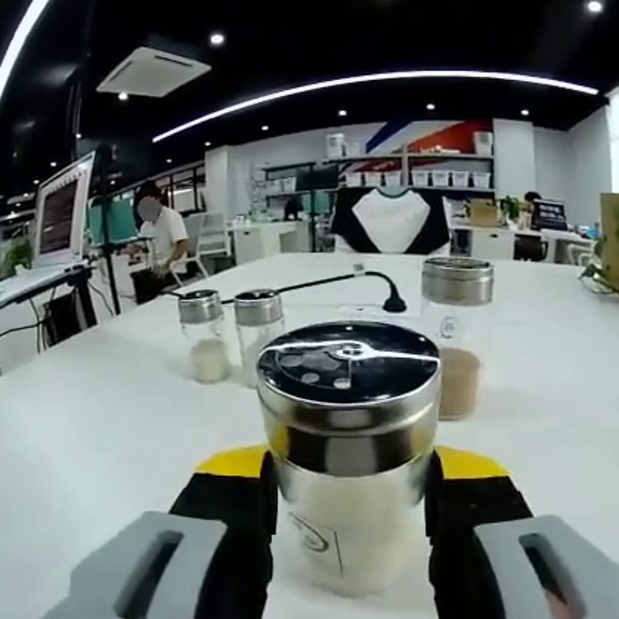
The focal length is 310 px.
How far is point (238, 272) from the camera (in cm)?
84.8
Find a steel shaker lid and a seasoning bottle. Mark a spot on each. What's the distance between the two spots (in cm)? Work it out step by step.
Steel shaker lid: at (343, 365), depth ~ 8.0 cm
Seasoning bottle: at (198, 306), depth ~ 27.1 cm
Gap in the image plane ~ 14.4 cm
Depth gap = 27.1 - 8.0 = 19.1 cm
Straight-line distance = sqrt(gap in the image plane**2 + depth gap**2) = sqrt(14.4**2 + 19.1**2) = 23.9 cm
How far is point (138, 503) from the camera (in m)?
0.139
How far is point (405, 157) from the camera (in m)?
4.574
